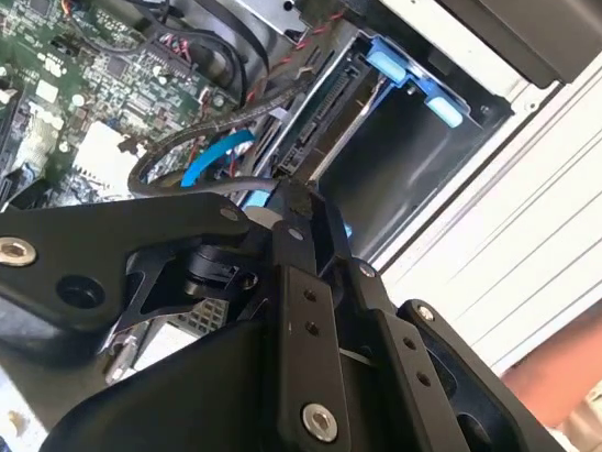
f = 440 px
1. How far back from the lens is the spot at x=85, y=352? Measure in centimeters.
6.7 centimeters
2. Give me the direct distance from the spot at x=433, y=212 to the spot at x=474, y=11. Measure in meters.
0.080 meters
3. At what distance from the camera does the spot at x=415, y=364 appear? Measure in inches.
3.4 inches
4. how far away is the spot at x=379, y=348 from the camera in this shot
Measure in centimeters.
9.2 centimeters
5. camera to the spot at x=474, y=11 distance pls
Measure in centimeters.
15.1 centimeters
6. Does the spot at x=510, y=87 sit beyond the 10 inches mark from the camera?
No
